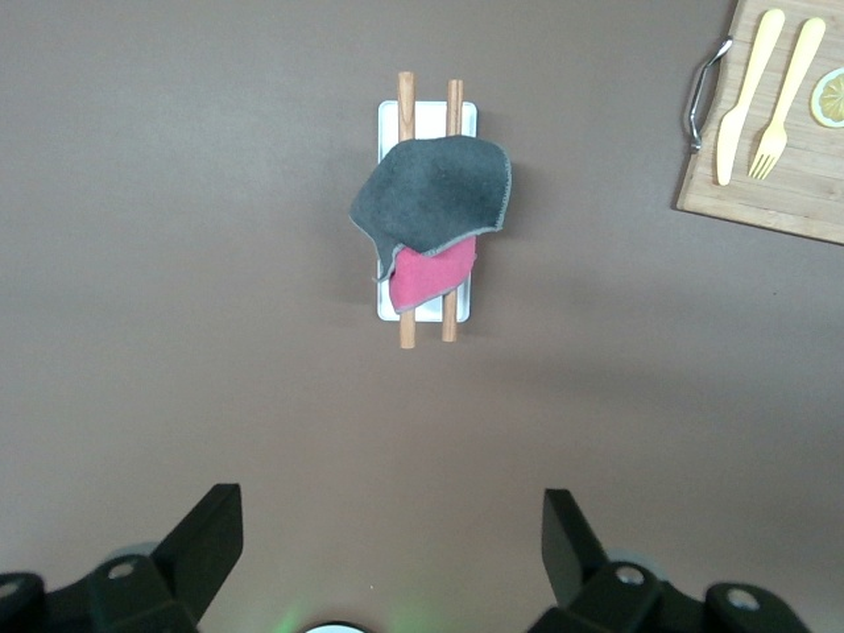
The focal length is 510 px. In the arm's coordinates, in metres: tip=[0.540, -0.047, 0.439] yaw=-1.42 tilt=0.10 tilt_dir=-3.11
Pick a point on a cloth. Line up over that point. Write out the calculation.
Cloth: at (438, 191)
Spot straight below the gripper: (421, 308)
Offset right in the image ≈ 0.020 m
Offset up in the image ≈ 0.121 m
Image right, in the arm's axes = (cos(yaw), sin(yaw)) = (cos(-1.42), sin(-1.42)) = (0.150, -0.989)
Image up, in the arm's axes = (-sin(yaw), cos(yaw)) = (0.989, 0.150)
Move = offset right × image right + offset up × image up = 0.020 × (0.150, -0.989) + 0.121 × (0.989, 0.150) = (0.123, -0.002) m
Target = tip + move = (0.540, -0.047) + (0.123, -0.002) = (0.663, -0.049) m
Distance to move = √(0.123² + (-0.002)²) = 0.123 m
Lined up already (within 0.02 m)? 0.123 ≥ 0.02, so no
